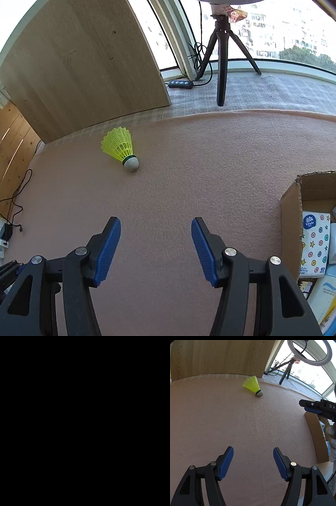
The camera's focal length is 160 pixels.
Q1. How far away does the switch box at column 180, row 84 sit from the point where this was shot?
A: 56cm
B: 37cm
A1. B

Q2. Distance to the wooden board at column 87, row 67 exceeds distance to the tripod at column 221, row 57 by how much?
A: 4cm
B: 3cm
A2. A

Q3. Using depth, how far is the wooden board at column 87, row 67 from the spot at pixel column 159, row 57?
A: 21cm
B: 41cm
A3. A

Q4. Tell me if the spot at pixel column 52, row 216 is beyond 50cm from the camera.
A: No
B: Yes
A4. A

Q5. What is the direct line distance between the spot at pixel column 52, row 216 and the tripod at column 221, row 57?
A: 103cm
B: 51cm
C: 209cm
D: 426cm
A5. B

